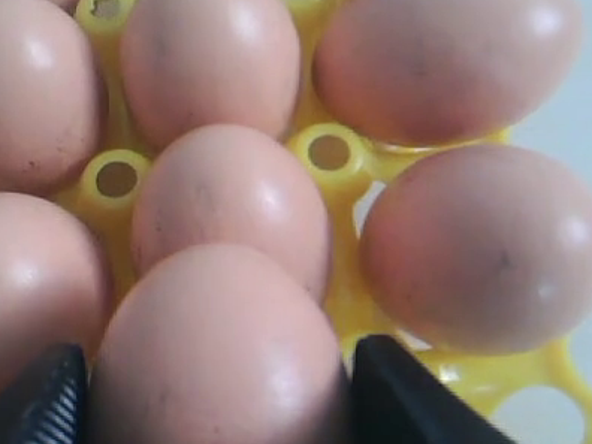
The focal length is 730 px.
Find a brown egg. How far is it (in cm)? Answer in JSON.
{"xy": [220, 437], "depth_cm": 9.3}
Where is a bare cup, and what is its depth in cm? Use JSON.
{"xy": [540, 423], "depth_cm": 18.5}
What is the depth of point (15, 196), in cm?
14.8
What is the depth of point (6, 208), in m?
0.143
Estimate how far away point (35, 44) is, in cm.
15.3
